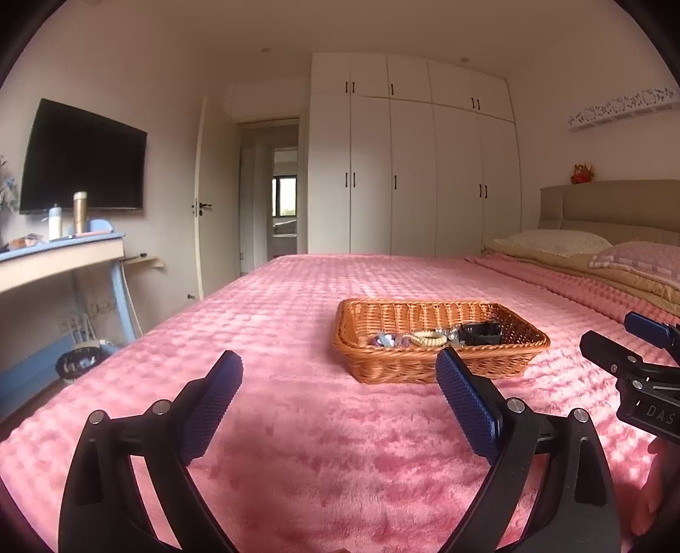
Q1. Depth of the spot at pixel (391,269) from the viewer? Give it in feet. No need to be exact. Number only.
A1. 4

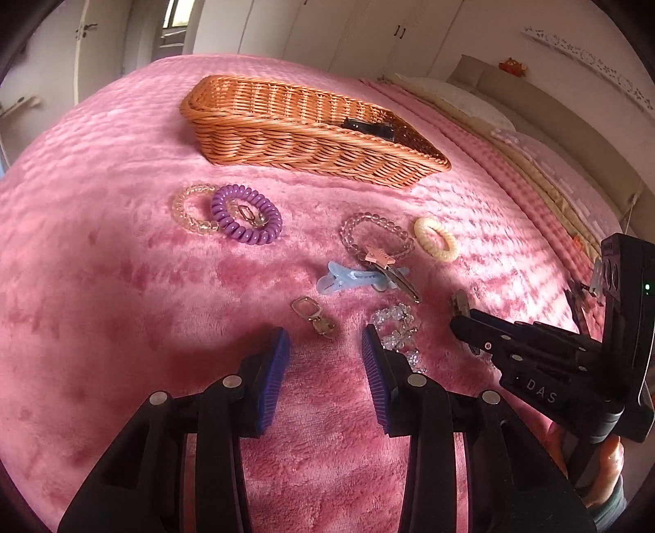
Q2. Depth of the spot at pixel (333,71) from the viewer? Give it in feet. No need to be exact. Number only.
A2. 5

